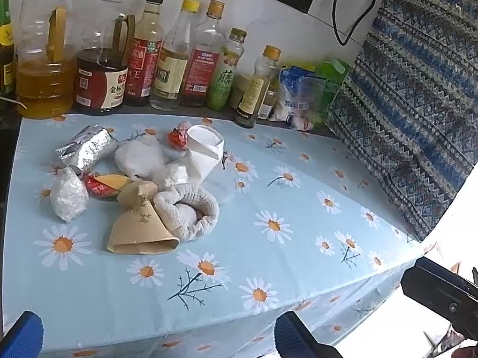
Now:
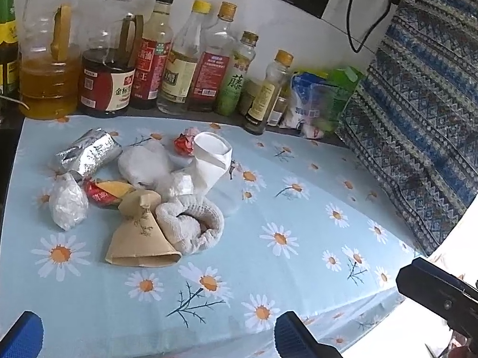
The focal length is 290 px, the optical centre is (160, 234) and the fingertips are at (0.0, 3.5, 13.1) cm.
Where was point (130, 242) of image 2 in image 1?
[130, 230]
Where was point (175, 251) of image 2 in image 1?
[173, 237]
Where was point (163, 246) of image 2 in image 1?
[162, 233]
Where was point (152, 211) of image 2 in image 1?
[150, 199]
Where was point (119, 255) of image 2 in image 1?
[120, 242]
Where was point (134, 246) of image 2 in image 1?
[134, 233]
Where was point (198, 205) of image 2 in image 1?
[193, 193]
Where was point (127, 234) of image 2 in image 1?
[127, 222]
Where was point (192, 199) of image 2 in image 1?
[187, 188]
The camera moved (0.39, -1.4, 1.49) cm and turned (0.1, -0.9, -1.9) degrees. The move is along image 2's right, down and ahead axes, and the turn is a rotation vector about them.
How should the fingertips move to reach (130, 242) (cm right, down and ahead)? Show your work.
In image 1: (130, 230)
Lens distortion: too large to triangulate
Estimated depth ≈ 30.2 cm
Right of the camera = (x − centre x) × depth ÷ focal length = (130 − 160) × 30.2 ÷ 290 = -3.1 cm
Down from the camera = (y − centre y) × depth ÷ focal length = (242 − 234) × 30.2 ÷ 290 = 0.8 cm
From the fingertips = (right, down, depth) − fingertips = (-3.1, 0.8, 30.2) − (0.0, 3.5, 13.1) = (-3.1, -2.7, 17.1) cm
Between the fingers? no
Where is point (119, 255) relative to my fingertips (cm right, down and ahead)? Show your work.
In image 1: (120, 242)
Lens distortion: small
Corrected for the turn = (120, 242) rotated by (-0.1, 0.9, 1.9) degrees = (124, 241)
Parallax in y = 241 − 255 = -14 px
Pixels from centre = 241 − 234 = 7 px
Depth = (focal length × move down − pixels from centre × move ahead) ÷ parallax = (290 × (-1.4) − 7 × 1.49) ÷ (-14) = (-406 − 10.43) ÷ (-14) = -416.43 ÷ (-14) = 29.7 cm
Right of the camera = (x − centre x) × depth ÷ focal length = (119 − 160) × 29.7 ÷ 290 = -4.2 cm
Down from the camera = (y − centre y) × depth ÷ focal length = (255 − 234) × 29.7 ÷ 290 = 2.2 cm
From the fingertips = (right, down, depth) − fingertips = (-4.2, 2.2, 29.7) − (0.0, 3.5, 13.1) = (-4.2, -1.3, 16.6) cm
Between the fingers? no
